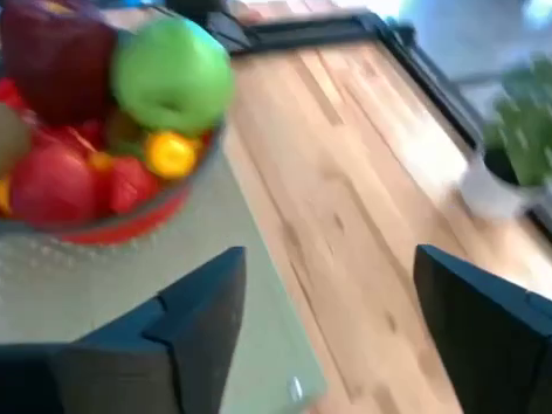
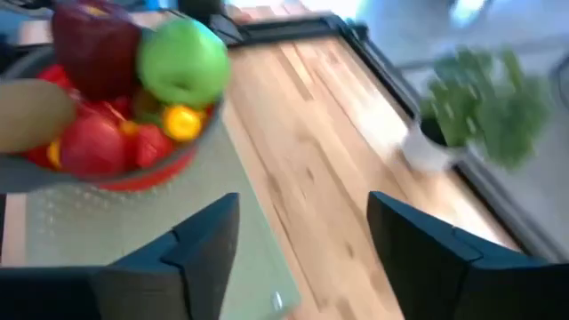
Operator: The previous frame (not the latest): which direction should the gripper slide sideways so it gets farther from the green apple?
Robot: right
